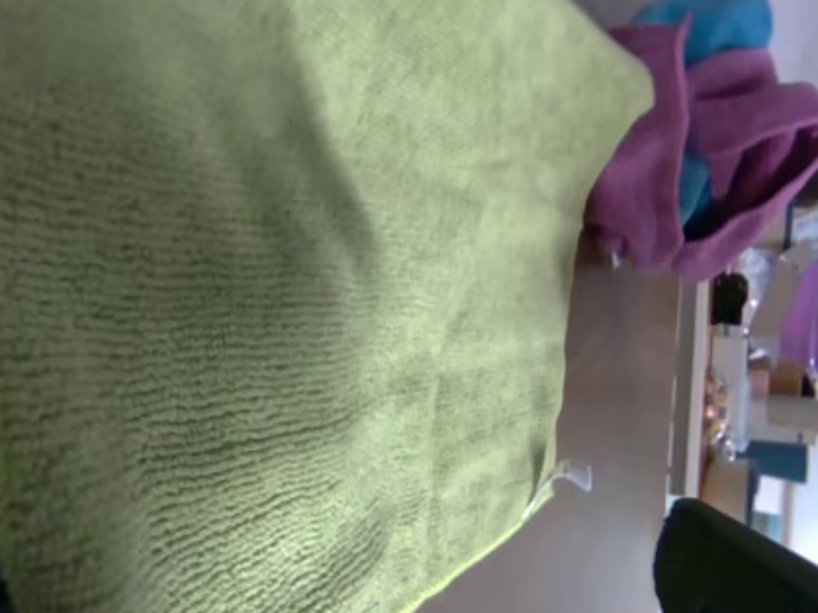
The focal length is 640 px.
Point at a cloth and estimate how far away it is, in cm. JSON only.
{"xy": [764, 126], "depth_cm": 35.1}
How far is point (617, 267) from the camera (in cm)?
44.4
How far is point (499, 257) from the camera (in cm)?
24.5
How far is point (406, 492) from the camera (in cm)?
19.5
